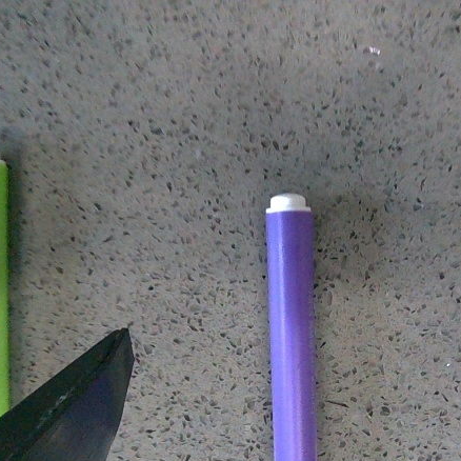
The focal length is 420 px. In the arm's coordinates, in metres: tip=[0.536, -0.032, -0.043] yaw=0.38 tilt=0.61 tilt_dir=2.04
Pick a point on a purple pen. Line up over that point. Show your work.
Purple pen: pixel (289, 215)
Going straight down, the gripper lands at: (289, 333)
Gap right in the image ≈ -0.001 m
Gap up in the image ≈ 0.039 m
Image right, in the arm's axes = (cos(yaw), sin(yaw)) = (cos(0.38), sin(0.38)) = (0.929, 0.371)
Image up, in the arm's axes = (-sin(yaw), cos(yaw)) = (-0.371, 0.929)
Move = gap right × image right + gap up × image up = -0.001 × (0.929, 0.371) + 0.039 × (-0.371, 0.929) = (-0.015, 0.036) m
Goal = tip + move = (0.536, -0.032) + (-0.015, 0.036) = (0.521, 0.004) m
Distance to move = √((-0.015)² + 0.036²) = 0.039 m
Lined up before the move (within 0.02 m)? 0.039 ≥ 0.02, so no
